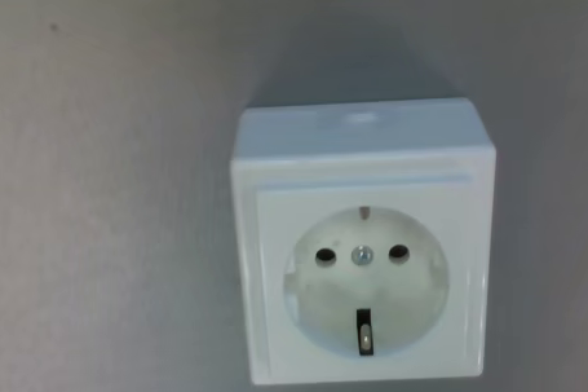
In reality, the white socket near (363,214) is 5.8 cm wide.
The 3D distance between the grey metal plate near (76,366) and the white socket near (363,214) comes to 12.4 cm.
